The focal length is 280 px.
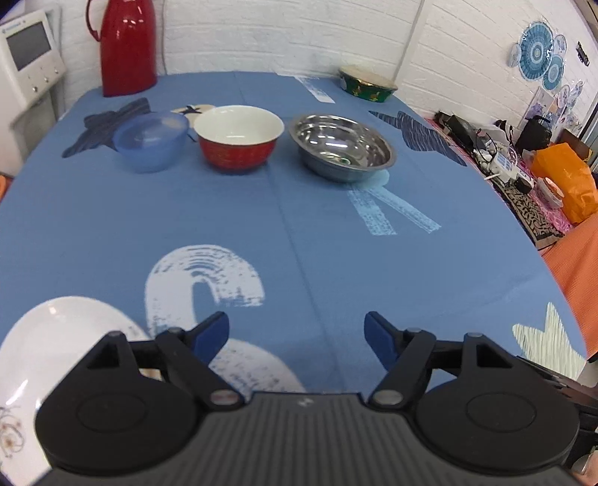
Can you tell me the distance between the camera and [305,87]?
58.6cm

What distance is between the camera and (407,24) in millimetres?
576

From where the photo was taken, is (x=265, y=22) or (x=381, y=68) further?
(x=381, y=68)

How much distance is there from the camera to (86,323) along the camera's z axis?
14.0 centimetres

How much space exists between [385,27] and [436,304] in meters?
0.757

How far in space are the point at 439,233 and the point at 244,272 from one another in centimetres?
25.1

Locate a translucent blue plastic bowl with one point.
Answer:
[151,142]

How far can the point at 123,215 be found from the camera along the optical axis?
0.246 metres

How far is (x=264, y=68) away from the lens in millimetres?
613

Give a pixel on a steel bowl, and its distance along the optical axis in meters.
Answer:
[342,148], 0.377 meters

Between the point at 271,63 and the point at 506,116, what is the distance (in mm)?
1081

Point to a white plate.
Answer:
[56, 336]

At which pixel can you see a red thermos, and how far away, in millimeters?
(126, 45), 359 millimeters

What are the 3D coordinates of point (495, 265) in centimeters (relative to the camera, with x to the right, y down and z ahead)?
(25.9, 2.4, 32.6)

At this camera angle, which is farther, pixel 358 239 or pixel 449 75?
pixel 449 75

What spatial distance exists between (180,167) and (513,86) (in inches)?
51.79

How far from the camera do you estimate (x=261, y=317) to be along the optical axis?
0.714 feet

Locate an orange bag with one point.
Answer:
(566, 179)

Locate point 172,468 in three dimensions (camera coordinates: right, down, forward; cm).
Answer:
(-2.5, 4.0, 3.5)

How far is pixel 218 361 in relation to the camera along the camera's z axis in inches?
7.35

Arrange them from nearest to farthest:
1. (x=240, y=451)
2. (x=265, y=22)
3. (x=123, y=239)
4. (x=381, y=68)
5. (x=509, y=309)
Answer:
1. (x=240, y=451)
2. (x=123, y=239)
3. (x=509, y=309)
4. (x=265, y=22)
5. (x=381, y=68)

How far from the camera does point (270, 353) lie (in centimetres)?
20.0

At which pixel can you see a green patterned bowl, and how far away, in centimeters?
[368, 84], 57.3 centimeters
